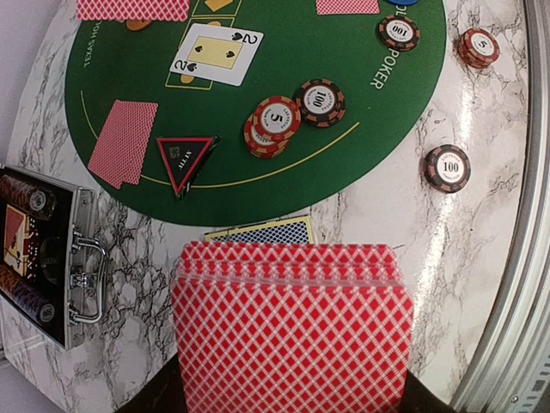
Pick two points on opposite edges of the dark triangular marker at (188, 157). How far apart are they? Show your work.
Physical size ≈ 4.6 cm
Edges: (188, 138), (189, 188)
Apparent size = sqrt((189 - 188)^2 + (188 - 138)^2) = 50 px
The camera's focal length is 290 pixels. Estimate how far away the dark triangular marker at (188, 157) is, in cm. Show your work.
Distance = focal length * physical size / apparent size = 290 * 4.6 / 50 = 26.7 cm
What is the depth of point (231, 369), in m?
0.067
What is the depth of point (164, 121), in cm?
26.9
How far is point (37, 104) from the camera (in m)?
0.318
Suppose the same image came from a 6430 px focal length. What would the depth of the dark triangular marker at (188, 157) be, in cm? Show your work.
Distance = focal length * physical size / apparent size = 6430 * 4.6 / 50 = 591.6 cm
